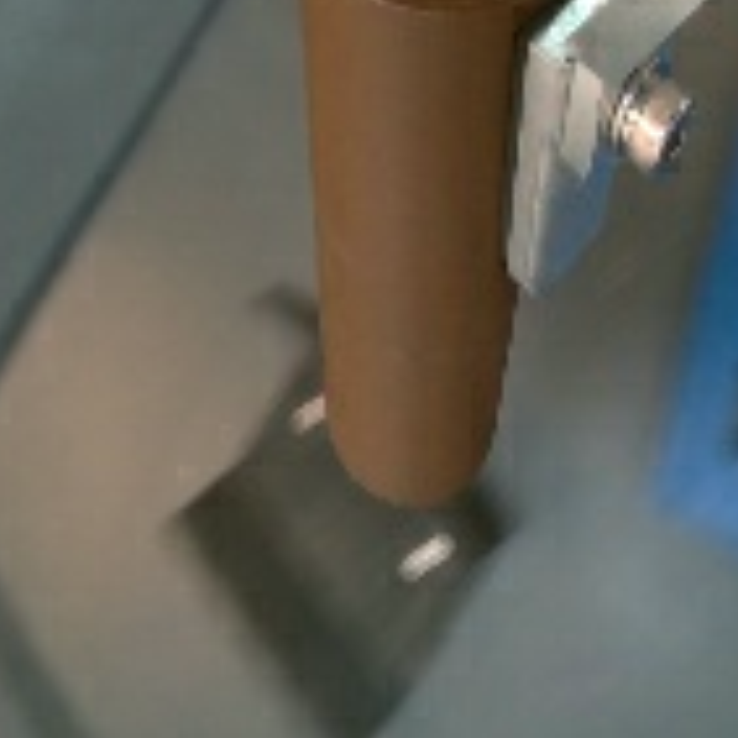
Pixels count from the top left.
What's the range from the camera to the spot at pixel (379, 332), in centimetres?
Maybe 15.0 centimetres.
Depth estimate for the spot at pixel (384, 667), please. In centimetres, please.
Looks like 38.7 centimetres.
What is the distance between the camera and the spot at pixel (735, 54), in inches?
About 13.9 inches from the camera.
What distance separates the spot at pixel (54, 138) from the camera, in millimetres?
Around 443 millimetres.
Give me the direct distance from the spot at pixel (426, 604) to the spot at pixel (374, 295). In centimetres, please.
25.6 centimetres
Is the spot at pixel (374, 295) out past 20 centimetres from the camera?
nope
